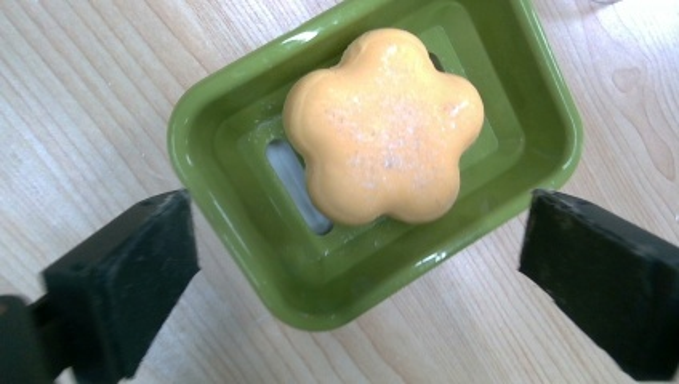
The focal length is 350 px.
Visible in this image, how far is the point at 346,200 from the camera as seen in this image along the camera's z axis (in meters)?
0.09

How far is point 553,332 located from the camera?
0.562 ft

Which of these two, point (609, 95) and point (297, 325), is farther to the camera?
point (609, 95)

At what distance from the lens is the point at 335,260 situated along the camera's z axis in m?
0.14

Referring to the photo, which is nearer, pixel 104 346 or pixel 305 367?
pixel 104 346

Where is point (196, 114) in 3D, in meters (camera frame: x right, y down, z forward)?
(-0.042, -0.023, 0.102)

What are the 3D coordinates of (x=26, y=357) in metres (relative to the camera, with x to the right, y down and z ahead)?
(-0.043, 0.023, 0.048)

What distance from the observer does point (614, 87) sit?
163mm

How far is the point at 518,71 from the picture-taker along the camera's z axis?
0.386ft

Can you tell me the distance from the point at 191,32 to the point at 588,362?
9.41 inches

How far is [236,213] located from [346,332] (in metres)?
0.08

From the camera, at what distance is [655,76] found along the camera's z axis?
0.543ft

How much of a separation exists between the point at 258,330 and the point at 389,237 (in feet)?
0.24

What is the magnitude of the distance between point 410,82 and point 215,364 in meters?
0.14

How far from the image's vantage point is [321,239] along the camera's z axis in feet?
0.46

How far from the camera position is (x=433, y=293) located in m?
0.16

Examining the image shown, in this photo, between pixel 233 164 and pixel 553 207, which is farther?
pixel 233 164

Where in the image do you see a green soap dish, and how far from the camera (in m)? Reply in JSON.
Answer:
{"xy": [208, 160], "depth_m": 0.111}

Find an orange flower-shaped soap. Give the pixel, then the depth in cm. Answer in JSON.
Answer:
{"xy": [385, 127], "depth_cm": 8.8}
